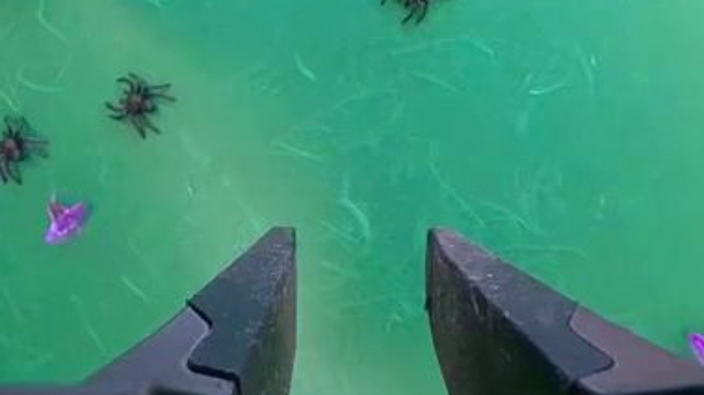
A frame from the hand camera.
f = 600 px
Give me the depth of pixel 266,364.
7.3 cm

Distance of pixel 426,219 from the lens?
26.9 cm

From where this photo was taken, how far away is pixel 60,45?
29.4 cm

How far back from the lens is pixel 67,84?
29.2 cm

